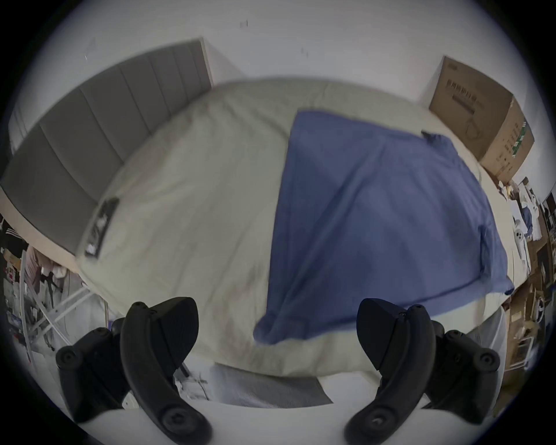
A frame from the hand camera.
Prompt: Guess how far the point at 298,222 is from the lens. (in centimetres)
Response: 21cm

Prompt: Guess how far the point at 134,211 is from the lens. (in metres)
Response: 0.24m

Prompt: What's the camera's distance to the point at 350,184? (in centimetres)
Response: 24cm

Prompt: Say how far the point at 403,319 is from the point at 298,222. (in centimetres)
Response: 17cm

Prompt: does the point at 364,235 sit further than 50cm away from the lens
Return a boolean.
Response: false

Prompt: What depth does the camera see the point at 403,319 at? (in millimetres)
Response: 49mm

